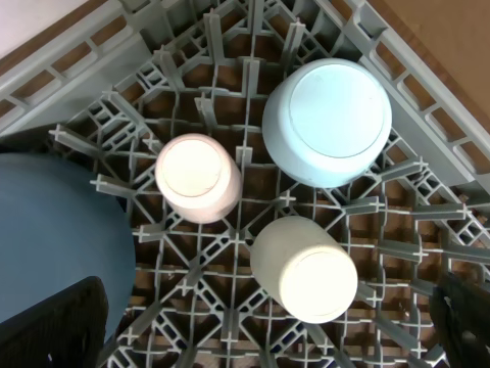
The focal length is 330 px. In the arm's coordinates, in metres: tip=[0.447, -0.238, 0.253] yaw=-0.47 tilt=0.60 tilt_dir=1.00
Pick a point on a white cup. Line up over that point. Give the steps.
White cup: pixel (303, 269)
Spot straight below the gripper: (249, 258)
Gap right in the picture ≈ 0.036 m
Gap up in the picture ≈ -0.002 m
Picture right, in the arm's axes = (cos(yaw), sin(yaw)) = (cos(-0.47), sin(-0.47)) = (0.892, -0.453)
Picture up, in the arm's axes = (-sin(yaw), cos(yaw)) = (0.453, 0.892)
Move = gap right · picture right + gap up · picture up = 0.036 · (0.892, -0.453) + (-0.002) · (0.453, 0.892) = (0.031, -0.018) m
Goal = tip + move = (0.447, -0.238) + (0.031, -0.018) = (0.478, -0.256) m
Distance to move = √(0.031² + (-0.018)²) = 0.036 m
Lined up before moving (within 0.02 m)? 0.036 ≥ 0.02, so no
